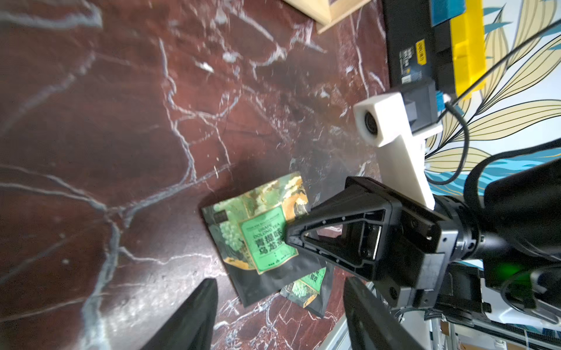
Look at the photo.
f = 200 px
how far is the bag located at (246, 220) off the gripper centerline, left or right (mm)?
Answer: 26 mm to the left
How much further along its pointing direction must the tool tip go to reach the level of the bag located at (246, 220) (mm)?
Answer: 57 mm
